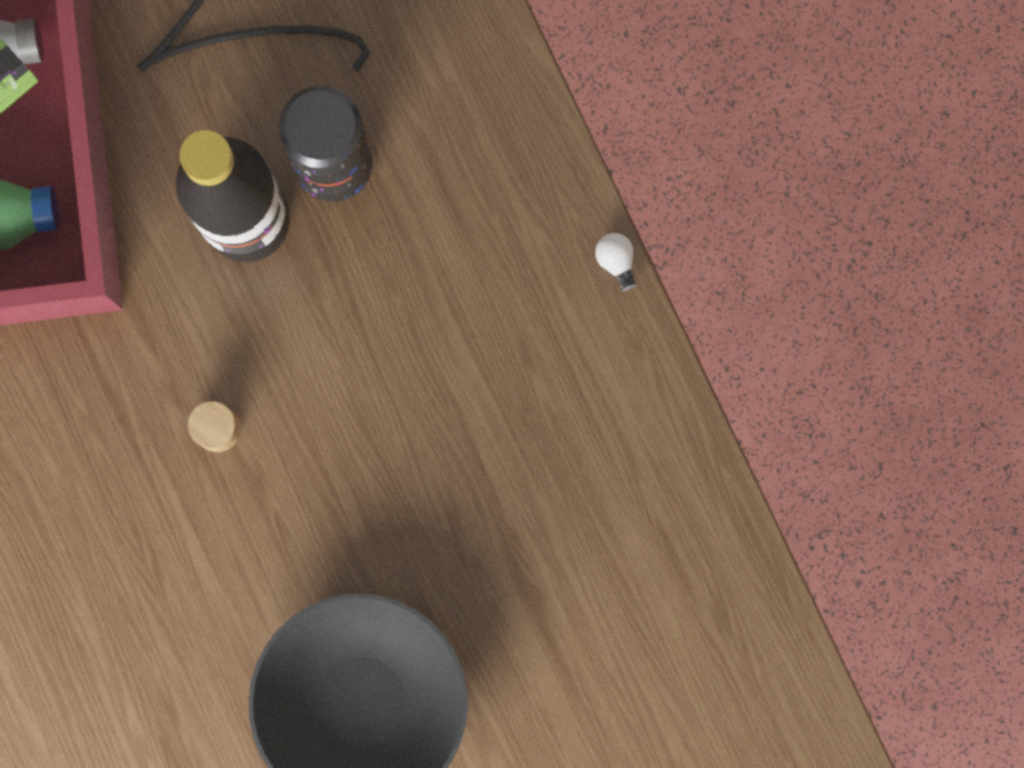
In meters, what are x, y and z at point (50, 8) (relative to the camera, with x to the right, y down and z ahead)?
(-0.320, -0.260, 1.662)

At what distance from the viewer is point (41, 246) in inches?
64.82

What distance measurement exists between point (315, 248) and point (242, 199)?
16.6 cm

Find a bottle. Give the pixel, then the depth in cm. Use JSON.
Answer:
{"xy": [231, 196], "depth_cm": 147.8}

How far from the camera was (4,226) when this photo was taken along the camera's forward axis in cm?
160.4

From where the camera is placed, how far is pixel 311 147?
152.1cm

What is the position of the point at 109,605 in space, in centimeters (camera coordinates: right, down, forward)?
(-27.3, 15.0, 162.6)

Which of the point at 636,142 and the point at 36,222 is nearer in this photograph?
the point at 36,222

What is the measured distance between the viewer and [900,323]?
2.301 m

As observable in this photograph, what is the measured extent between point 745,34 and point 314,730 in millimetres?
983

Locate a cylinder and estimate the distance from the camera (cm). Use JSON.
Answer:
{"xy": [214, 426], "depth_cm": 160.1}

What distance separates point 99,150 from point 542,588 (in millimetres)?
423

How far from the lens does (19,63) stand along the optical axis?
1.566m

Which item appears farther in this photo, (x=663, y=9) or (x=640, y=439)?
(x=663, y=9)

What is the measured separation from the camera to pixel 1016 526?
2282 millimetres

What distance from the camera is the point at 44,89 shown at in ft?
5.436

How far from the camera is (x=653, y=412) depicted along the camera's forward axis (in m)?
1.640
